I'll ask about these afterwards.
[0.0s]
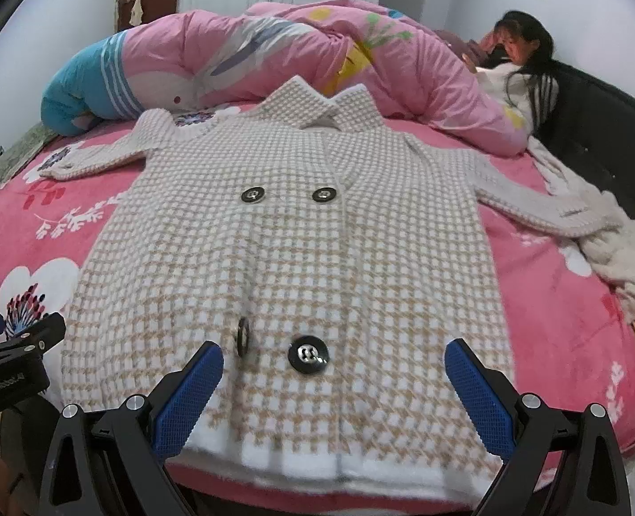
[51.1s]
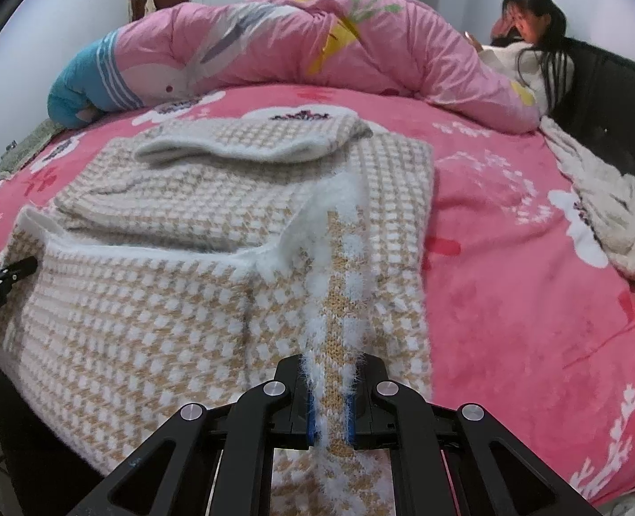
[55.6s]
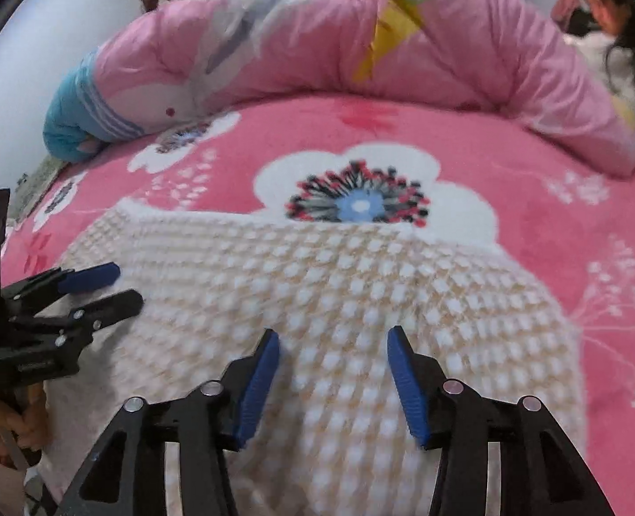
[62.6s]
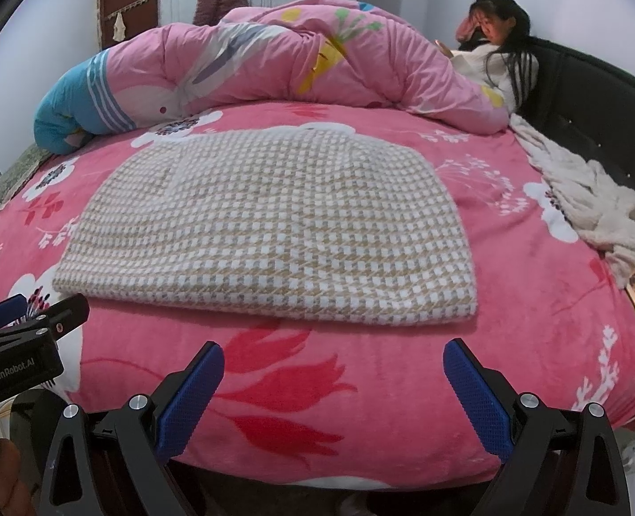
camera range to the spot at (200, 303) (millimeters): 206
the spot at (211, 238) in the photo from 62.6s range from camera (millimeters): 230
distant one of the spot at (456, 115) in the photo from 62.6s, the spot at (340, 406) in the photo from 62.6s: spot at (456, 115) in the photo from 62.6s
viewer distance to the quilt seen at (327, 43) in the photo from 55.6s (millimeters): 355
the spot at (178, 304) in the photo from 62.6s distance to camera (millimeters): 208
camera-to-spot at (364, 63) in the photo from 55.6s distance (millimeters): 363
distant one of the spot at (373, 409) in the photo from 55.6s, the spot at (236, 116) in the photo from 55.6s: spot at (236, 116) in the photo from 55.6s
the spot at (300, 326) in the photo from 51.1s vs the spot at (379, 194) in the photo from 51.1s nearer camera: spot at (300, 326) in the photo from 51.1s
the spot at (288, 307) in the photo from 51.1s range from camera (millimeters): 140
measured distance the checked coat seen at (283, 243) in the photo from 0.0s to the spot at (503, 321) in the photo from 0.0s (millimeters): 211
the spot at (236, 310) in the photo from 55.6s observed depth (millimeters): 143
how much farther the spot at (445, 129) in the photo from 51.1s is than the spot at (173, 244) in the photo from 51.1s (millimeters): 228
